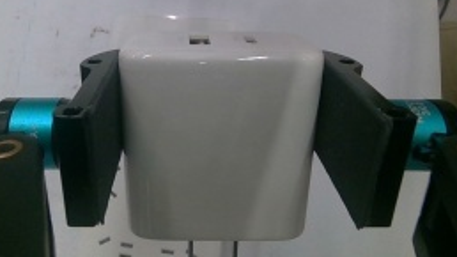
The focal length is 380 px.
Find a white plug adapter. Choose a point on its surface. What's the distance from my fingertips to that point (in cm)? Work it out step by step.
Where the fingertips would meet: pixel (217, 98), depth ≈ 11.2 cm
White plug adapter: pixel (222, 87), depth ≈ 9.7 cm
Forward = object depth − fingertip depth = 9.7 − 11.2 = -1.5 cm
Right of the fingertips ≈ 0.0 cm
Down from the fingertips ≈ -0.4 cm
Distance = √(forward² + right² + down²) = √((-1.5)² + 0.0² + (-0.4)²) = 1.6 cm
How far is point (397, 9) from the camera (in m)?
0.269
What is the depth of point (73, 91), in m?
0.293
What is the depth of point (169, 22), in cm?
29.6
